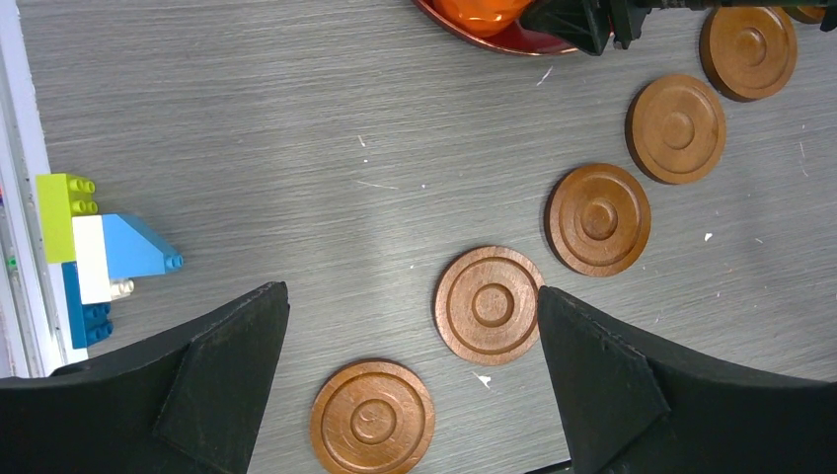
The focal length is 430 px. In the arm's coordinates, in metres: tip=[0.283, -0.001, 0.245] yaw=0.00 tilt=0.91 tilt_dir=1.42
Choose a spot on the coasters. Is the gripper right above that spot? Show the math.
Coasters: pixel (491, 305)
Spot straight below the gripper: (366, 267)
Offset right in the picture ≈ 0.113 m
Offset up in the picture ≈ -0.036 m
Picture right, in the arm's axes = (cos(yaw), sin(yaw)) = (cos(0.00), sin(0.00)) = (1.000, 0.000)
Picture up, in the arm's axes = (-sin(yaw), cos(yaw)) = (0.000, 1.000)
Move = offset right × picture right + offset up × picture up = 0.113 × (1.000, 0.000) + (-0.036) × (0.000, 1.000) = (0.113, -0.036) m
Goal = tip + move = (0.283, -0.001) + (0.113, -0.036) = (0.396, -0.037) m
Distance to move = √(0.113² + (-0.036)²) = 0.119 m
Lined up (within 0.02 m)? 0.119 ≥ 0.02, so no
